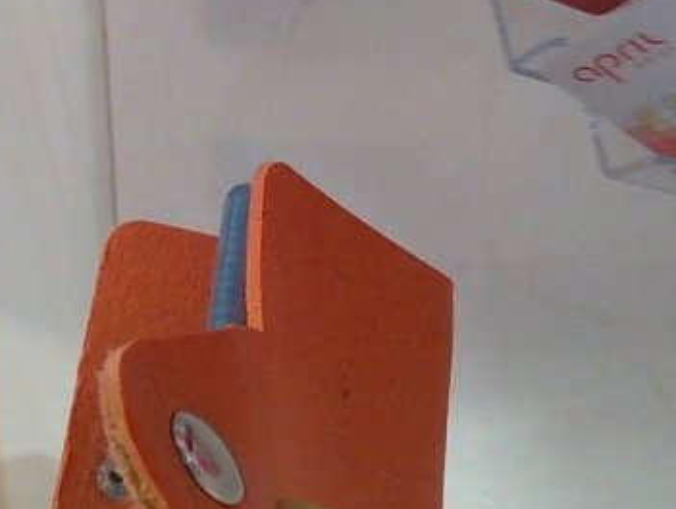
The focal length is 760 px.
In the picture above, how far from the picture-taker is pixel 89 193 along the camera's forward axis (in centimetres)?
76.8

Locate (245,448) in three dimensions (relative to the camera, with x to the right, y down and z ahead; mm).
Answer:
(-10, 21, 80)

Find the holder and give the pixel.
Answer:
[280,367]

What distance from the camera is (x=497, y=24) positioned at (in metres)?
0.249

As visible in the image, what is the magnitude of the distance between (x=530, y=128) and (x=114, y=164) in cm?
57.7

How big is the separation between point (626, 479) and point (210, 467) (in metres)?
0.170

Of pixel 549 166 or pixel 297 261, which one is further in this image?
pixel 549 166

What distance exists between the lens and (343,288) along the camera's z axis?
132mm

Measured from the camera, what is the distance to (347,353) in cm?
12.9

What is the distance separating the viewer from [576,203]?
8.77 inches

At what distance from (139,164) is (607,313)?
0.512m

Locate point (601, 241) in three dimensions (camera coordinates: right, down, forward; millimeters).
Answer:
(72, -3, 216)

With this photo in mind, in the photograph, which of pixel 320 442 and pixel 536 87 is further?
pixel 536 87

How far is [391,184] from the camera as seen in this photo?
305mm

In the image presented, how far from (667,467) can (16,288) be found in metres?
0.656

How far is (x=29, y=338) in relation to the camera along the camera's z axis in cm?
71.9

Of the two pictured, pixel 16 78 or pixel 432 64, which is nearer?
pixel 432 64

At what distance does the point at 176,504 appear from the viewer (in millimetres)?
61
